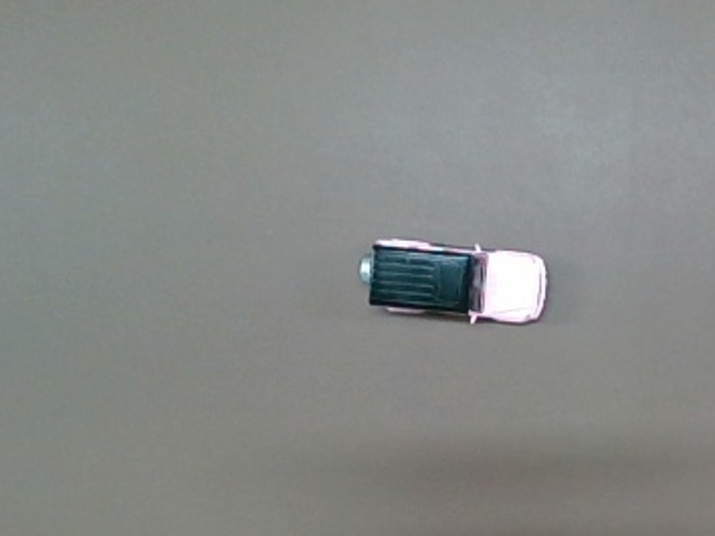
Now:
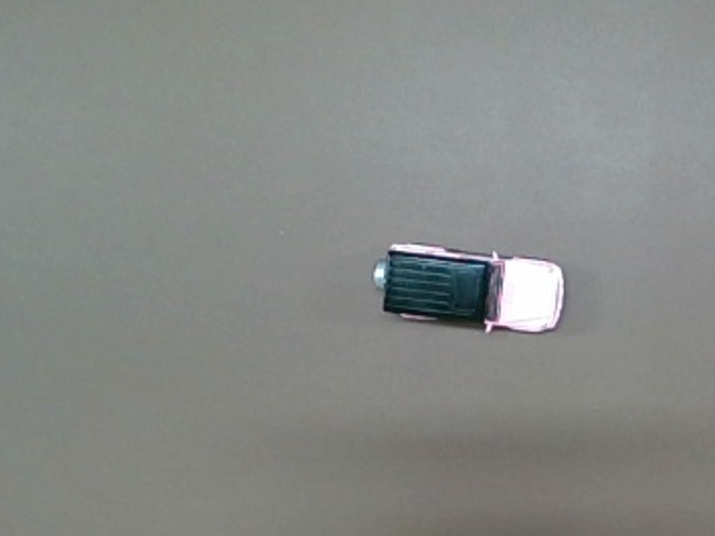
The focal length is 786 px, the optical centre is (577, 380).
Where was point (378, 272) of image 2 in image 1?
[364, 266]
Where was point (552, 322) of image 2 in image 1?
[535, 313]
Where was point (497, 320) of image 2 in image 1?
[482, 311]
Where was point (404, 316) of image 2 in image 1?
[390, 309]
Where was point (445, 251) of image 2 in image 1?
[429, 245]
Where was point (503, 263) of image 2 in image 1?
[486, 256]
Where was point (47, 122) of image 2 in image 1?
[38, 128]
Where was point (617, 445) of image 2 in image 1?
[602, 433]
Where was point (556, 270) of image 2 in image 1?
[538, 261]
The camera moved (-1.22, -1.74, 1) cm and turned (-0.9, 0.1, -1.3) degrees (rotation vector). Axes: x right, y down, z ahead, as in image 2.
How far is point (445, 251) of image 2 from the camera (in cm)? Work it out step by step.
Match in image 1: (429, 245)
Lens distortion: small
Corrected for the turn = (429, 245) rotated by (0.9, -0.1, 1.3) degrees = (430, 229)
Disparity in y = 229 - 251 = -22 px
Pixels from centre = 229 - 380 = -151 px
Depth = (focal length * move down - pixels from centre * move ahead) / disparity = (786 * (-1.74) - (-151) * 1) / (-22) = (-1367.64 - (-151)) / (-22) = -1216.64 / (-22) = 55.3 cm
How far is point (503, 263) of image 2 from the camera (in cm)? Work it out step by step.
Match in image 1: (486, 256)
Lens distortion: small
Corrected for the turn = (486, 256) rotated by (0.9, -0.1, 1.3) degrees = (487, 241)
Disparity in y = 241 - 263 = -22 px
Pixels from centre = 241 - 380 = -139 px
Depth = (focal length * move down - pixels from centre * move ahead) / disparity = (786 * (-1.74) - (-139) * 1) / (-22) = (-1367.64 - (-139)) / (-22) = -1228.64 / (-22) = 55.8 cm
